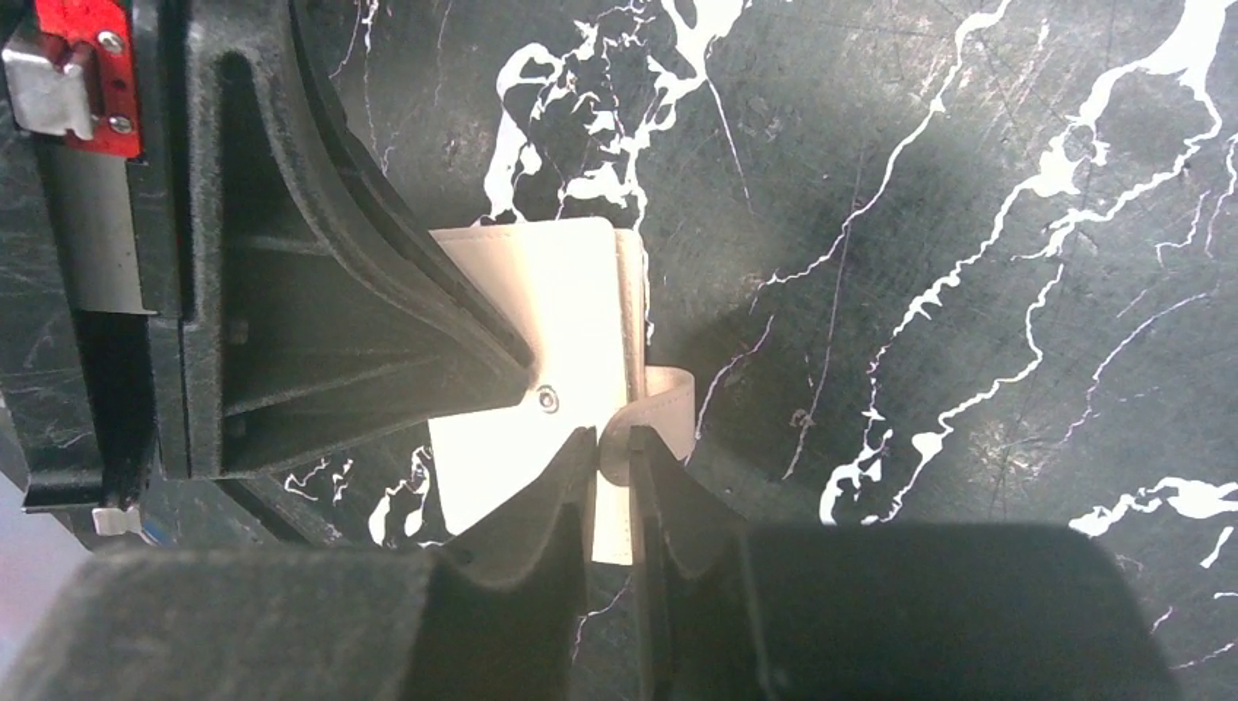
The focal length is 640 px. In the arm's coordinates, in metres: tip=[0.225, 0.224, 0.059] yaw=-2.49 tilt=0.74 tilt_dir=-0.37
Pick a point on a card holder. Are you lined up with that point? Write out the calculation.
Card holder: pixel (546, 294)
Spot straight below the gripper: (646, 388)
Error right in the picture ~ -0.028 m
Error up in the picture ~ 0.026 m
Picture right, in the arm's axes = (cos(yaw), sin(yaw)) = (cos(-2.49), sin(-2.49)) = (-0.795, -0.606)
Picture up, in the arm's axes = (-sin(yaw), cos(yaw)) = (0.606, -0.795)
Move = error right * picture right + error up * picture up = -0.028 * (-0.795, -0.606) + 0.026 * (0.606, -0.795) = (0.038, -0.004) m
New position = tip + move = (0.225, 0.224) + (0.038, -0.004) = (0.263, 0.220) m
Distance to move = sqrt(0.038**2 + (-0.004)**2) = 0.038 m
Lined up (within 0.02 m)? 0.038 >= 0.02, so no
